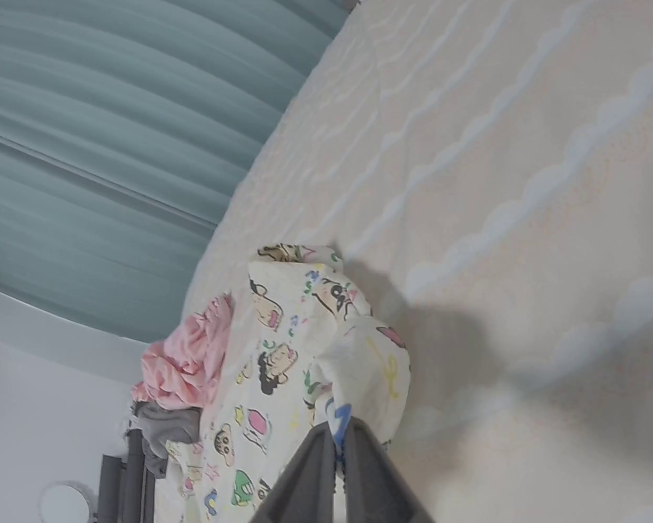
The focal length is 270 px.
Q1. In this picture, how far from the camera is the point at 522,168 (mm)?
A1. About 127 millimeters.

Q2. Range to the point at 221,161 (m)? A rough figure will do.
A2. About 1.35 meters.

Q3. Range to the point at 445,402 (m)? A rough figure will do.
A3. About 0.12 meters.

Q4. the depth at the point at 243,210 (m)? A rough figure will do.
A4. About 0.81 meters.

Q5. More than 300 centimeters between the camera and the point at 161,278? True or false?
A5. False.

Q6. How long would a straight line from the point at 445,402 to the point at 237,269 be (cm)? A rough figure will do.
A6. About 53 centimeters.

